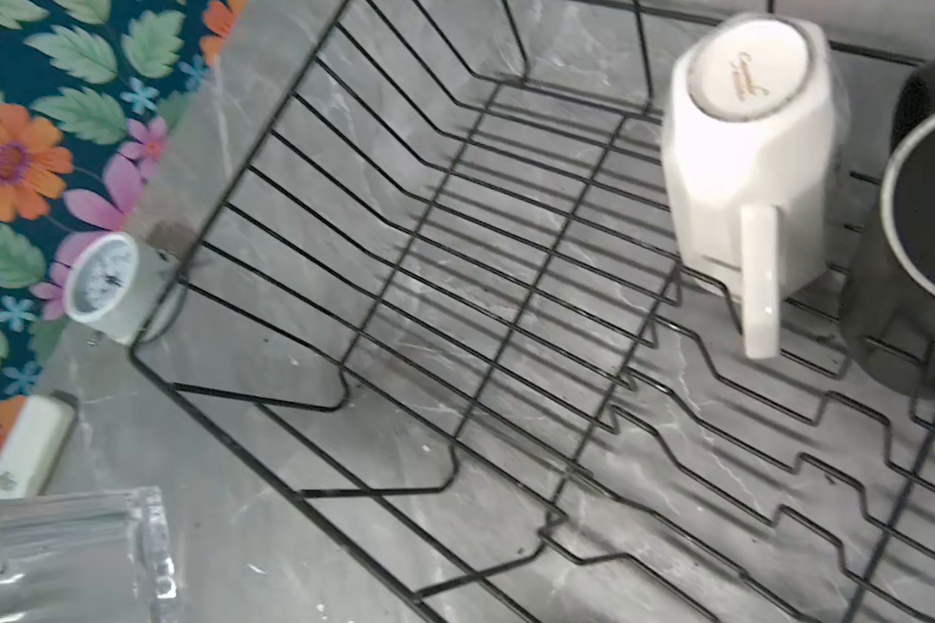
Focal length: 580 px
If a scanner moves across this frame right to left, which of the white clock or the white mug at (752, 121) gets scanned earlier?
[A] the white mug [B] the white clock

[A] the white mug

An instruction says 'move ___ from the white clock to reach the white mug' in the camera's view. Which word would make it wrong, left or right?
[A] left [B] right

[A] left

A robot must reject the incorrect claim about distance to the camera. Which does it reject: the white mug is nearer or the white clock is nearer?
[A] the white mug is nearer [B] the white clock is nearer

[B] the white clock is nearer

Reading the picture downward from its upper edge, which comes last, the white mug or the white clock?
[A] the white clock [B] the white mug

[A] the white clock

